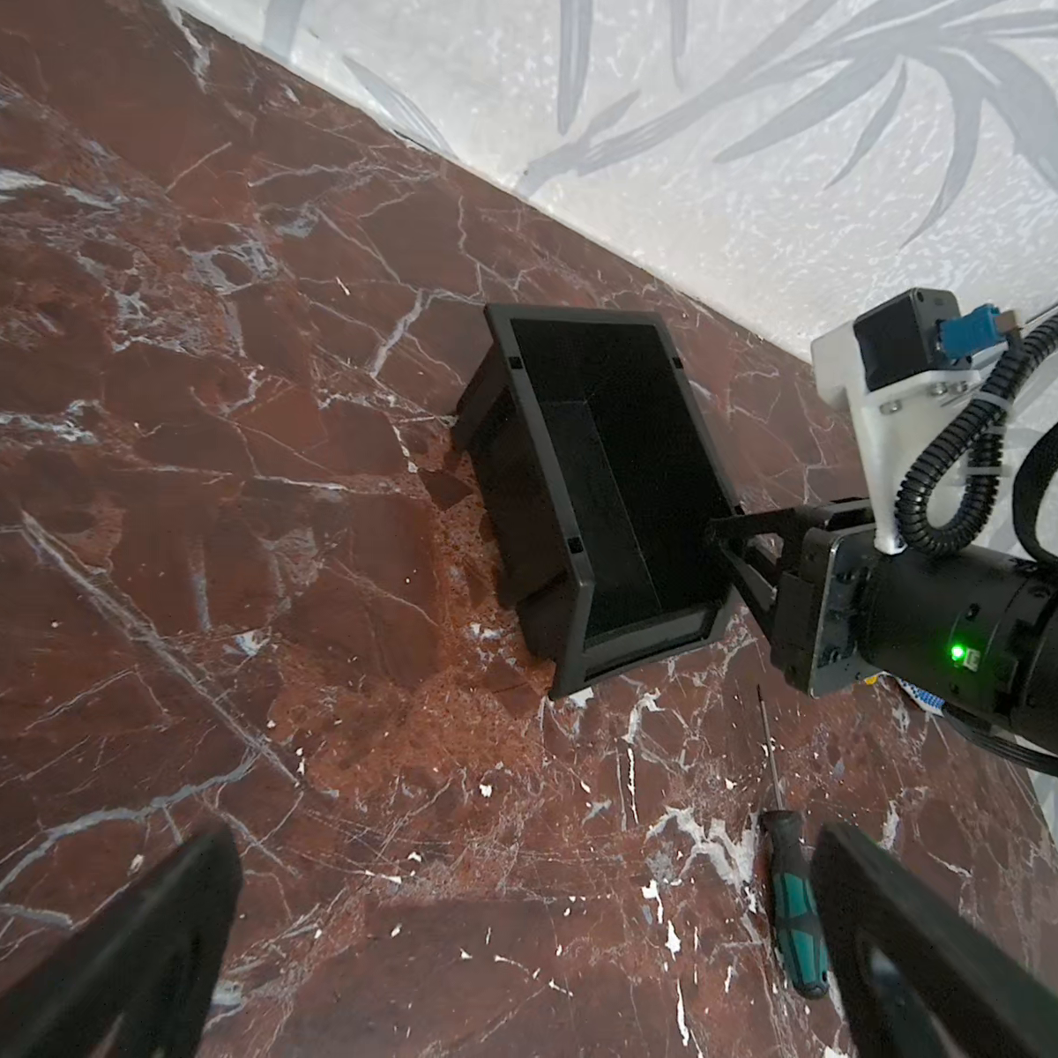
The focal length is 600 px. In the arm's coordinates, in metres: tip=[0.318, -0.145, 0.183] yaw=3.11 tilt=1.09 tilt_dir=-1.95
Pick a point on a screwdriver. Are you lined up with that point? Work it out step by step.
Screwdriver: pixel (794, 902)
Spot straight below the gripper: (263, 887)
Gap right in the picture ≈ 0.286 m
Gap up in the picture ≈ -0.009 m
Picture right, in the arm's axes = (cos(yaw), sin(yaw)) = (cos(3.11), sin(3.11)) = (-1.000, 0.032)
Picture up, in the arm's axes = (-sin(yaw), cos(yaw)) = (-0.032, -1.000)
Move = gap right × picture right + gap up × picture up = 0.286 × (-1.000, 0.032) + (-0.009) × (-0.032, -1.000) = (-0.286, 0.018) m
New position = tip + move = (0.318, -0.145) + (-0.286, 0.018) = (0.032, -0.127) m
Distance to move = √((-0.286)² + 0.018²) = 0.287 m
Lined up (within 0.02 m)? 0.287 ≥ 0.02, so no
